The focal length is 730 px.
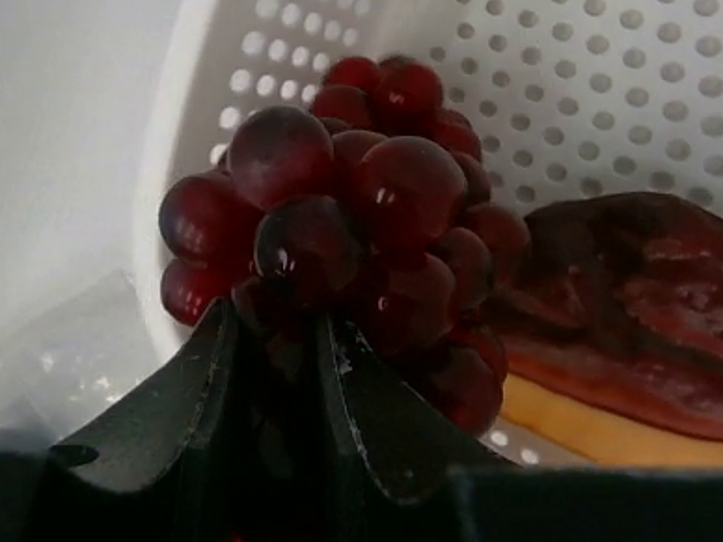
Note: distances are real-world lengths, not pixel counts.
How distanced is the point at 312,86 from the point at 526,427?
0.422 ft

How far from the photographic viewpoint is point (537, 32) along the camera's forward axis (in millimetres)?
237

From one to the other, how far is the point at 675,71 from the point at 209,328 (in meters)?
0.175

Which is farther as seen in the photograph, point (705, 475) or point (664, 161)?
point (664, 161)

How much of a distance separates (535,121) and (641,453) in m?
0.106

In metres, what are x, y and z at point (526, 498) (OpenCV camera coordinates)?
(0.007, 0.010, 0.034)

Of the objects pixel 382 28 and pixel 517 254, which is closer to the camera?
pixel 517 254

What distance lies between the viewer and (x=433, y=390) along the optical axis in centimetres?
13.7

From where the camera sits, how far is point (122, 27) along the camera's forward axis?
0.976ft

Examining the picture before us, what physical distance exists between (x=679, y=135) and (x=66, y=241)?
254mm

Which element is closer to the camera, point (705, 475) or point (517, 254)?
point (705, 475)

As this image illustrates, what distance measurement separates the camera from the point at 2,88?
1.069 feet

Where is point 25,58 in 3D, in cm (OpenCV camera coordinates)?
(-15.5, -9.8, 31.9)

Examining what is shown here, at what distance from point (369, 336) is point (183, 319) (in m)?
0.043

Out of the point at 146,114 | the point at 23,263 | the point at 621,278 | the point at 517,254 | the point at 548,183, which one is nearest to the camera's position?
the point at 517,254

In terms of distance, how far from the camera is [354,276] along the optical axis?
0.129m

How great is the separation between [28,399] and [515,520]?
36.1cm

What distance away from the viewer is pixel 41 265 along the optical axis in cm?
33.4

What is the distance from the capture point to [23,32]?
1.039 ft

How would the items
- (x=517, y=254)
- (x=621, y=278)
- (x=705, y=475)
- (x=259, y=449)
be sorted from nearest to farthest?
(x=705, y=475), (x=259, y=449), (x=517, y=254), (x=621, y=278)

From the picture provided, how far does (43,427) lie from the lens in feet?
1.139

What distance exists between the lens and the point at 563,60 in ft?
0.775

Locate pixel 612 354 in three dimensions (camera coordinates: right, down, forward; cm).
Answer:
(7.2, 2.4, 22.0)
